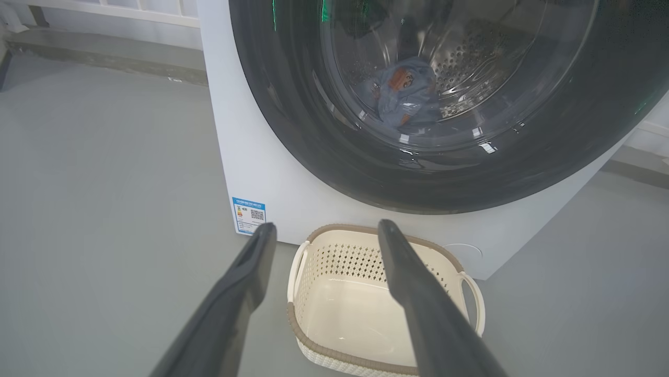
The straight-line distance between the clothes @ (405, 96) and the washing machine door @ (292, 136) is 18.8 centimetres.
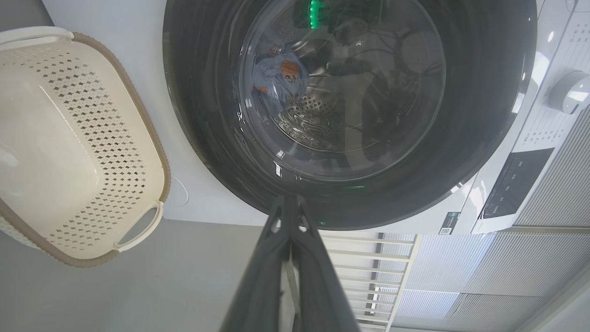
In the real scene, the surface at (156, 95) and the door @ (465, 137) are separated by 45.7 centimetres, point to point.
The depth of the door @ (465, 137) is 29.0 centimetres.
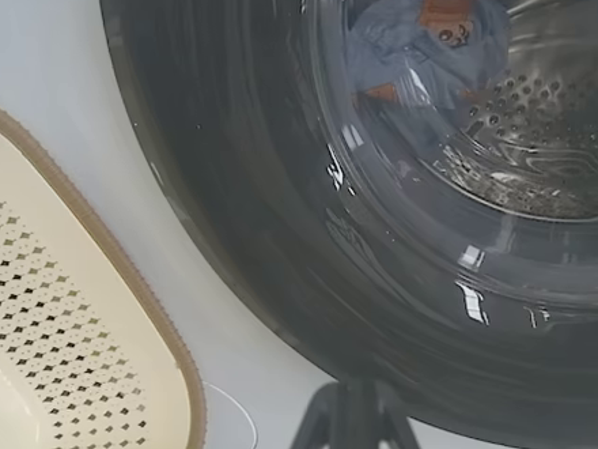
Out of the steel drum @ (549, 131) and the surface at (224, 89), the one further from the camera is the steel drum @ (549, 131).
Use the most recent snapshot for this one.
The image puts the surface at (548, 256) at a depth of 38.9 centimetres.
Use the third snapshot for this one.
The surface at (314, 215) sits 36.1 centimetres from the camera.
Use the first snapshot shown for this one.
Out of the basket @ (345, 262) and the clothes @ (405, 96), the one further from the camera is the basket.
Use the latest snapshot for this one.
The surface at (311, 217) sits 36.1 centimetres from the camera.
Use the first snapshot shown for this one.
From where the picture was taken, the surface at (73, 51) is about 88.9 centimetres away.
